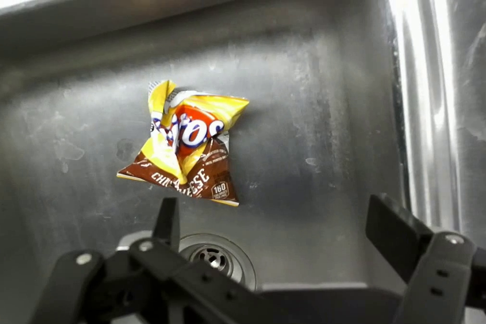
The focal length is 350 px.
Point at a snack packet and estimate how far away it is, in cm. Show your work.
Location: (181, 162)
Edge pixels: (177, 190), (201, 92)
Apparent size = sqrt((201 - 177)^2 + (190 - 92)^2) = 101 px
True size: about 9.4 cm
Depth = focal length * true size / apparent size = 350 * 9.4 / 101 = 32.6 cm
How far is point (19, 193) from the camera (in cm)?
38.2
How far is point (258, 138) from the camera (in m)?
0.36
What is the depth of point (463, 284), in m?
0.09
